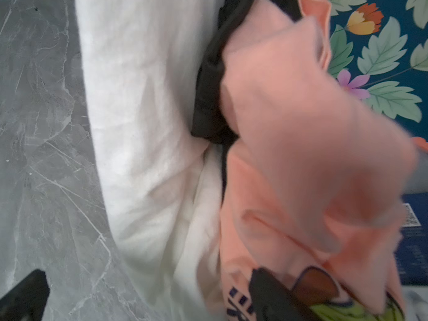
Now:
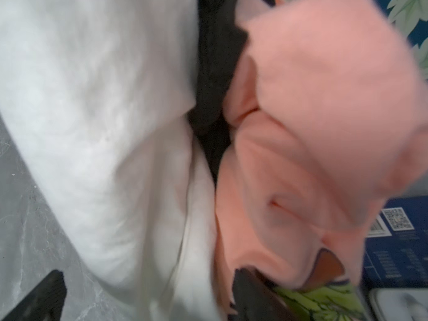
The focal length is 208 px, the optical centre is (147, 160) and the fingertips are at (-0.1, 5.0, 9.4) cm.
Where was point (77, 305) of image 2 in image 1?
[72, 295]
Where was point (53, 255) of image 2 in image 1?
[48, 245]
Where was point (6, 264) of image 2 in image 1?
[0, 253]
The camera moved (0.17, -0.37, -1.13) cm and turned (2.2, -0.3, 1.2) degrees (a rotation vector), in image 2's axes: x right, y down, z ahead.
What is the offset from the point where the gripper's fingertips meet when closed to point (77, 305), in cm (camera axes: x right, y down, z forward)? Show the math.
Match in image 1: (72, 295)
Lens distortion: small
Corrected for the turn = (72, 295) rotated by (-2.2, 0.3, -1.2) degrees = (74, 308)
Shift in x = 74 − 77 = -3 px, too small to triangulate
Estimated depth ≈ 21.6 cm
Right of the camera ≈ -7.4 cm
Down from the camera ≈ 14.2 cm
Offset = (right, down, depth) − fingertips = (-7.4, 14.2, 21.6) − (-0.1, 5.0, 9.4) = (-7.3, 9.2, 12.2) cm
If I closed now, would that point be between the fingertips? no
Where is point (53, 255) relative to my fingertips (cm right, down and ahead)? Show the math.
Match in image 1: (48, 245)
Lens distortion: small
Corrected for the turn = (48, 245) rotated by (-2.2, 0.3, -1.2) degrees = (50, 256)
Shift in x = 50 − 53 = -3 px, too small to triangulate
Estimated depth ≈ 24.0 cm
Right of the camera ≈ -10.9 cm
Down from the camera ≈ 10.4 cm
Offset = (right, down, depth) − fingertips = (-10.9, 10.4, 24.0) − (-0.1, 5.0, 9.4) = (-10.8, 5.4, 14.6) cm
If I closed now, would that point be between the fingertips? no
